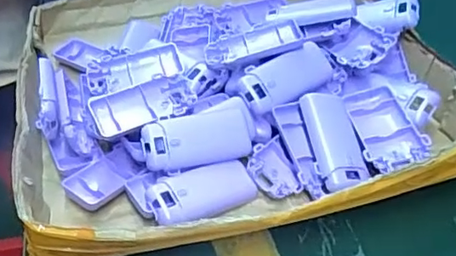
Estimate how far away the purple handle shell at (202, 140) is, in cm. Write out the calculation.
Edges: (143, 150), (249, 128)
True span ≈ 9.3 cm
Span in pixels = √((249 - 143)² + (150 - 128)²) = 108 px
Focal length ≈ 520 px
Distance = focal length × true span / span in pixels = 520 × 9.3 / 108 = 44.8 cm
